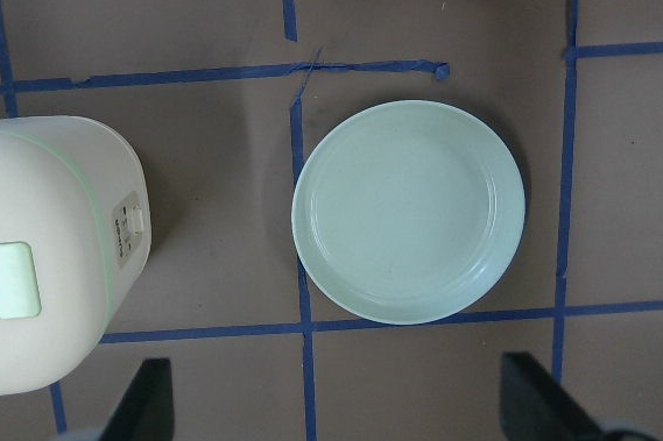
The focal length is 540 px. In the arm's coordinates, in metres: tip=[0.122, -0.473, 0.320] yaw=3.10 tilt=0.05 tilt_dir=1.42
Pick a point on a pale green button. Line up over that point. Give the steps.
Pale green button: pixel (8, 260)
Where the gripper would land: (309, 190)
Gap right in the picture ≈ -0.171 m
Gap up in the picture ≈ -0.006 m
Picture right, in the arm's axes = (cos(yaw), sin(yaw)) = (cos(3.10), sin(3.10)) = (-0.999, 0.042)
Picture up, in the arm's axes = (-sin(yaw), cos(yaw)) = (-0.042, -0.999)
Move = gap right × picture right + gap up × picture up = -0.171 × (-0.999, 0.042) + (-0.006) × (-0.042, -0.999) = (0.171, -0.001) m
Target = tip + move = (0.122, -0.473) + (0.171, -0.001) = (0.293, -0.474) m
Distance to move = √(0.171² + (-0.001)²) = 0.171 m
Lined up before the move (within 0.02 m)? 0.171 ≥ 0.02, so no
